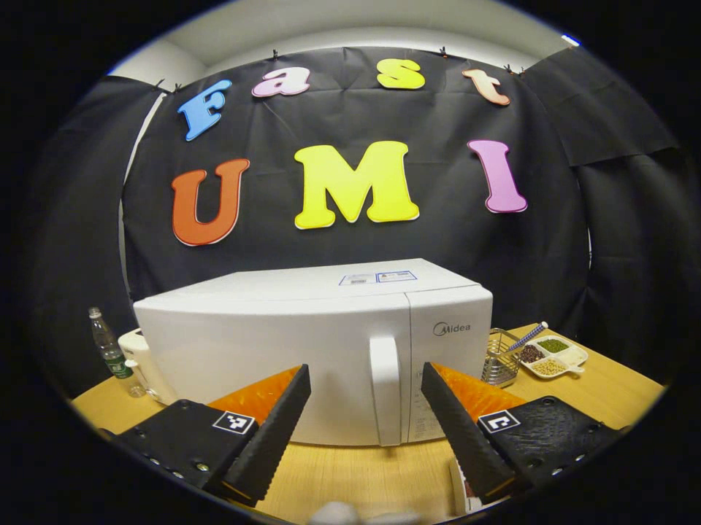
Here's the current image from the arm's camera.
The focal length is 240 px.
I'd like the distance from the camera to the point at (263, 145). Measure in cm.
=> About 60.4 centimeters from the camera.
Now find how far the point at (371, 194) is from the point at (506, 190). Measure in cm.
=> Around 41.8 centimeters, point to point.
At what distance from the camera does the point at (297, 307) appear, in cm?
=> Approximately 16.7 centimeters.
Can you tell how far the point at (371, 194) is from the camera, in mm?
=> Approximately 622 millimeters.
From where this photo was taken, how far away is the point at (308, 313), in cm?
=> That's 16.2 centimeters.
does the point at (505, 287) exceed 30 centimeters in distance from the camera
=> yes
